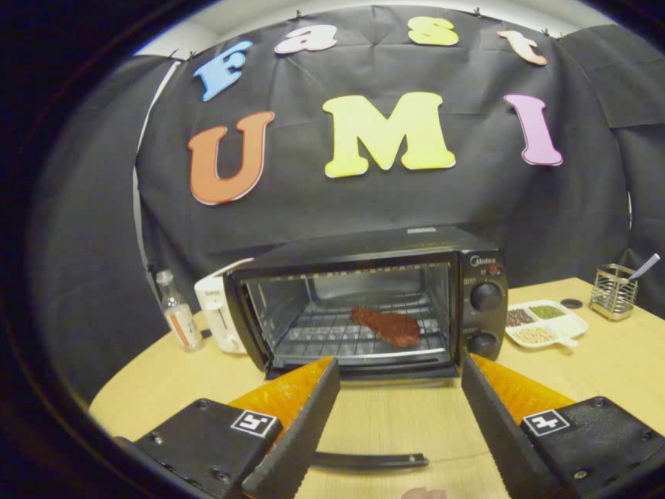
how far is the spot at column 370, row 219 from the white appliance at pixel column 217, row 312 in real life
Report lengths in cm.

The distance is about 44.3 cm.

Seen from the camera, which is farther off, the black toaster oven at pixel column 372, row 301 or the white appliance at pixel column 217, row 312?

I'd go with the black toaster oven.

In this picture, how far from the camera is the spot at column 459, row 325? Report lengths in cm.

About 23.3 cm.

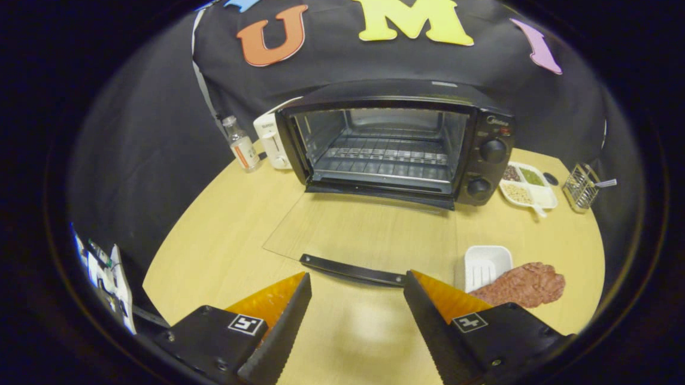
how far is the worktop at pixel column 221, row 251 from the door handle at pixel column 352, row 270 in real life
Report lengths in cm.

The distance is about 27.7 cm.

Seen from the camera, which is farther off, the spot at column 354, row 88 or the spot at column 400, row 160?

I'd go with the spot at column 400, row 160.

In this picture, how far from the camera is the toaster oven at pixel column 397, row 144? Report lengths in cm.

About 40.2 cm.

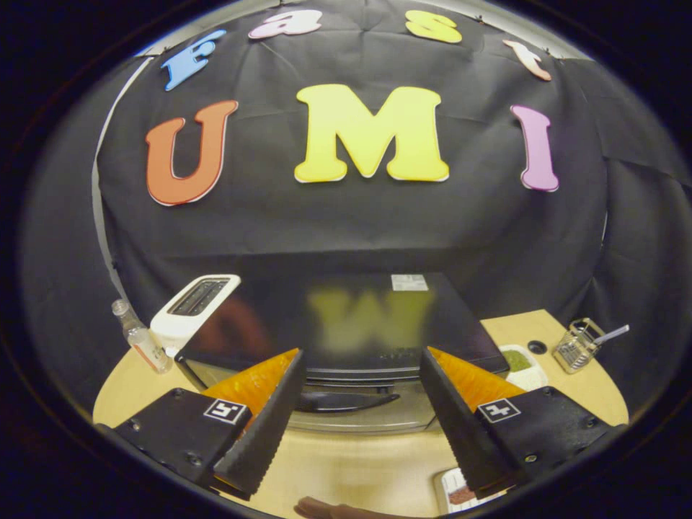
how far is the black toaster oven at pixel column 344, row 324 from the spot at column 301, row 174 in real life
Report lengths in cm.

The distance is about 39.5 cm.

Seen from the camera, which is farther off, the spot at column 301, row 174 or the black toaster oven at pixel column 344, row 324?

I'd go with the spot at column 301, row 174.

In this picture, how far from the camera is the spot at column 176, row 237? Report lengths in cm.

About 49.4 cm.

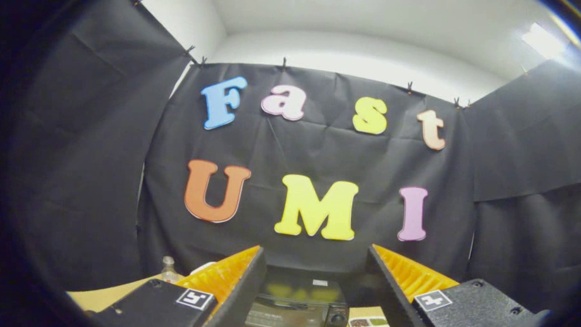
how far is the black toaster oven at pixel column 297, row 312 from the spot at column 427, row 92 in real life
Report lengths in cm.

The distance is about 163.5 cm.

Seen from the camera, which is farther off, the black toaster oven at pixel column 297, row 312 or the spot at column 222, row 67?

I'd go with the spot at column 222, row 67.

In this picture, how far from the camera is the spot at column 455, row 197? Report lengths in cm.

About 79.7 cm.

